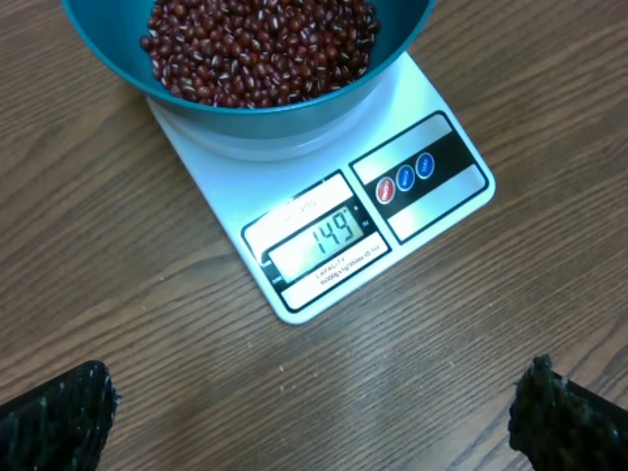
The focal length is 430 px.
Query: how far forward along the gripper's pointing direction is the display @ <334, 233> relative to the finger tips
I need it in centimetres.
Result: Approx. 14.7 centimetres.
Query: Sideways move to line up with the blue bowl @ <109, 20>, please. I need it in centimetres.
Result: Left by 10.1 centimetres.
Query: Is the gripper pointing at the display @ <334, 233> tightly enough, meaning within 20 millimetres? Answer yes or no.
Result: No.
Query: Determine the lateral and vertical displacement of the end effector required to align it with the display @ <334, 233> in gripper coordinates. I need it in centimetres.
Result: Right by 0.7 centimetres, down by 3.2 centimetres.
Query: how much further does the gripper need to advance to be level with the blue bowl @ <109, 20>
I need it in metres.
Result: Approx. 0.155 metres.
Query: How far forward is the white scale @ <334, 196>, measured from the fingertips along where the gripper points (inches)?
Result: Approx. 6.2 inches.
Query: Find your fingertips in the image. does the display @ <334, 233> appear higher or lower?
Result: Higher.
